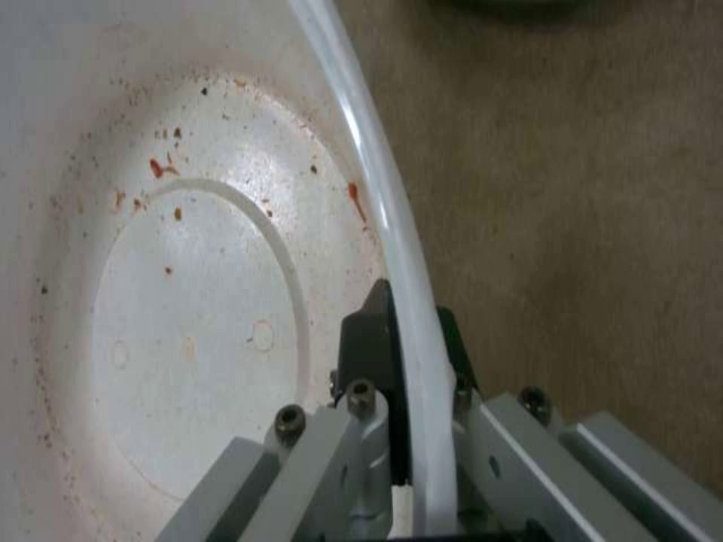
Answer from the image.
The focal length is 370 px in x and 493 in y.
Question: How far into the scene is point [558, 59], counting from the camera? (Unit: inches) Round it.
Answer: 23 in

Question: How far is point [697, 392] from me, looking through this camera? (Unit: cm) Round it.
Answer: 55 cm

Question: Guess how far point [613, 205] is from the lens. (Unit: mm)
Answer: 579 mm

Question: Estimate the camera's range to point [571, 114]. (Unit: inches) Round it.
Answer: 23 in

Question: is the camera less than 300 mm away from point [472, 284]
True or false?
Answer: false

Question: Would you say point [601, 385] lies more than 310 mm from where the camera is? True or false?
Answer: true

